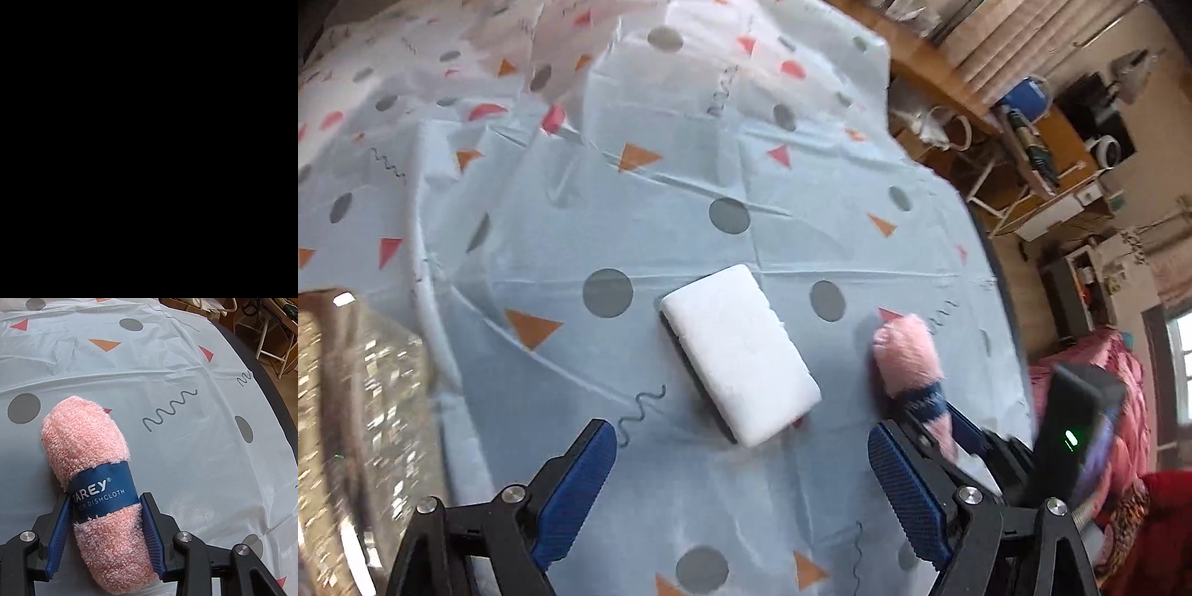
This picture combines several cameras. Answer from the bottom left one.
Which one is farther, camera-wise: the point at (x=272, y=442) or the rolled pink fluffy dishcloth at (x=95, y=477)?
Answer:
point at (x=272, y=442)
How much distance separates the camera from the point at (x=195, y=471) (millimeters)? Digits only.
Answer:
165
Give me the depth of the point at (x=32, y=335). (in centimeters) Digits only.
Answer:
18.2
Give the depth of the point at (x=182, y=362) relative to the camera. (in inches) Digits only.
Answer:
8.5
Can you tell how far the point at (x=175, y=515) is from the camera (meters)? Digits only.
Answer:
0.146
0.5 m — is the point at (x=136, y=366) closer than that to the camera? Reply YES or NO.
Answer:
YES.
